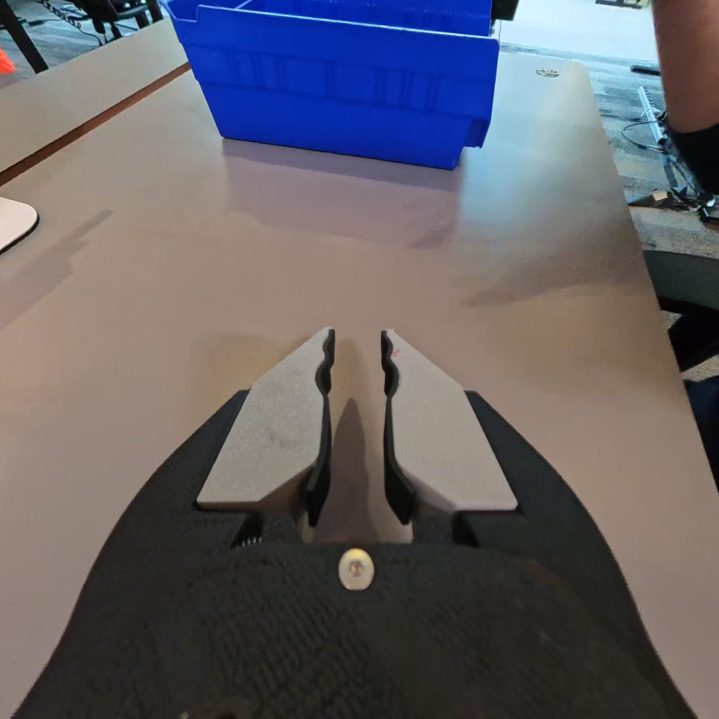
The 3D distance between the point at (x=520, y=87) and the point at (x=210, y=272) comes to 533 millimeters.
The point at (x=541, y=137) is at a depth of 370 millimeters.
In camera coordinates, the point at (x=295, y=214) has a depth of 276 millimeters.
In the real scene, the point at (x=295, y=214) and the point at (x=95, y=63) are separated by 476 millimeters, point to point.
